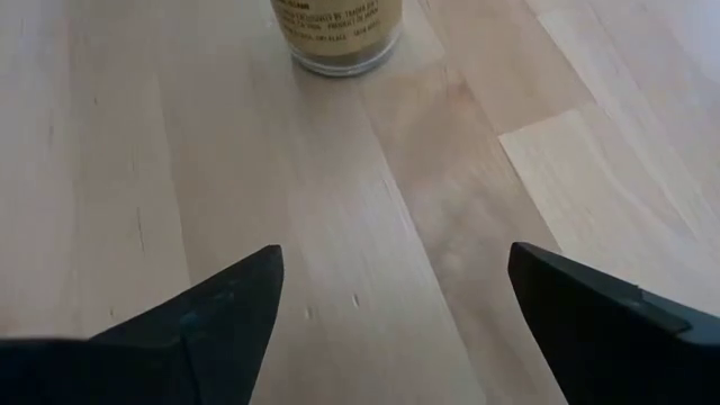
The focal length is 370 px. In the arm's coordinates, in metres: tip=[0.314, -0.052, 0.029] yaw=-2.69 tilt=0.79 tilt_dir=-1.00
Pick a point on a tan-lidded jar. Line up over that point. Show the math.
Tan-lidded jar: pixel (341, 33)
Going straight down, the gripper lands at: (398, 288)
Offset right in the picture ≈ -0.018 m
Offset up in the picture ≈ 0.100 m
Picture right, in the arm's axes = (cos(yaw), sin(yaw)) = (cos(-2.69), sin(-2.69)) = (-0.900, -0.436)
Picture up, in the arm's axes = (-sin(yaw), cos(yaw)) = (0.436, -0.900)
Move = offset right × picture right + offset up × picture up = -0.018 × (-0.900, -0.436) + 0.100 × (0.436, -0.900) = (0.060, -0.082) m
Goal = tip + move = (0.314, -0.052) + (0.060, -0.082) = (0.374, -0.134) m
Distance to move = √(0.060² + (-0.082)²) = 0.102 m
Already lined up (within 0.02 m)? 0.102 ≥ 0.02, so no
